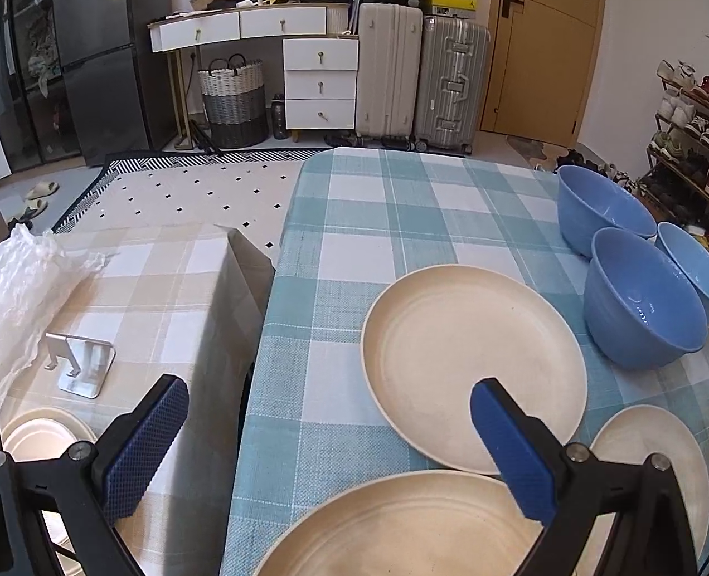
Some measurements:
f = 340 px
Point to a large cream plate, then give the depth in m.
x=394, y=565, 0.185 meters

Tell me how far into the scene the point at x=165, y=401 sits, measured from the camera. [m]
0.088

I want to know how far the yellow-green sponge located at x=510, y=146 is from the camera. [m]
yellow-green sponge not visible

